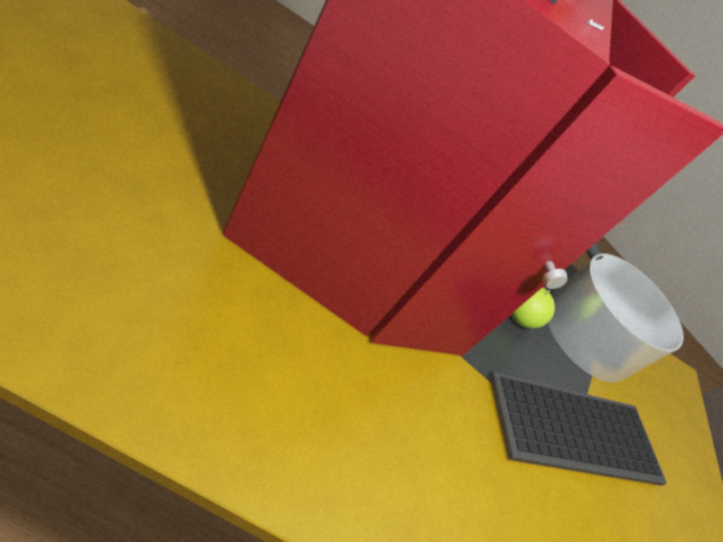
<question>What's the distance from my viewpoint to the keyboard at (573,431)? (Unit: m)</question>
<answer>Looks like 0.799 metres.</answer>
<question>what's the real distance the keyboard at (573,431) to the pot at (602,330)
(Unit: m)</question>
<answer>It comes to 0.180 metres.</answer>
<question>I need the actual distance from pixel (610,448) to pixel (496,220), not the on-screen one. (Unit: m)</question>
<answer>I get 0.461 metres.</answer>
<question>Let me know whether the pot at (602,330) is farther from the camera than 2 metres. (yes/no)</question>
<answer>No</answer>
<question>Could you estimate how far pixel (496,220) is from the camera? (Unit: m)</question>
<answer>Roughly 0.574 metres from the viewpoint.</answer>
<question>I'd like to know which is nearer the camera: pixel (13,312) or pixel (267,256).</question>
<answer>Pixel (13,312) is nearer the lens.</answer>
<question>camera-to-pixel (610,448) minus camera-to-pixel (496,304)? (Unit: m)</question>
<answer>0.106 metres behind.</answer>
